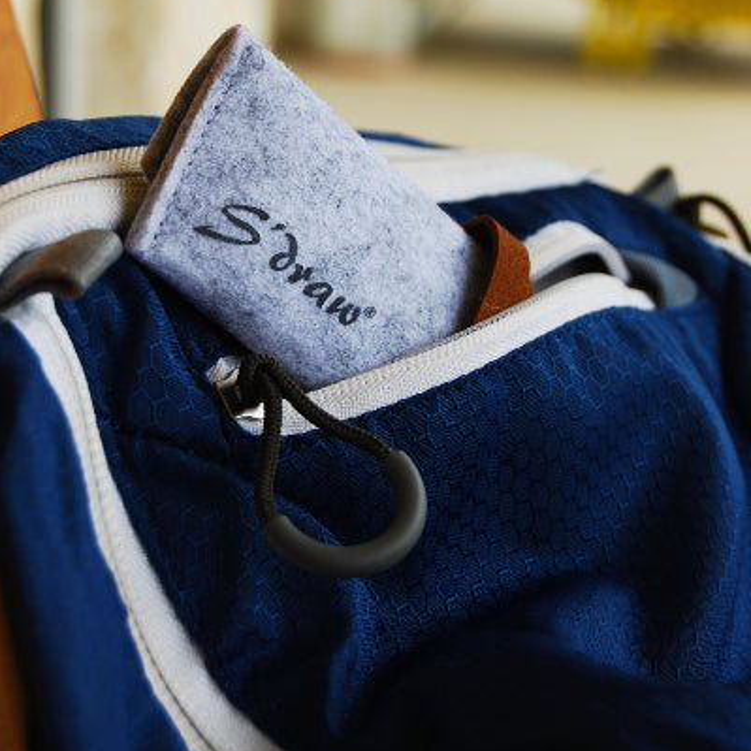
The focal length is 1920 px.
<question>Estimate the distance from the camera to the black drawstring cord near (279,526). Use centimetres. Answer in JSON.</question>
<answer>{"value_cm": 45.3}</answer>
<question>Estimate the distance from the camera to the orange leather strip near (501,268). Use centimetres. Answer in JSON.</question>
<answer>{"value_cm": 54.3}</answer>
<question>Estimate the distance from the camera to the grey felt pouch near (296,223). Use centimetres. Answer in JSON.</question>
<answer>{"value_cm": 49.7}</answer>
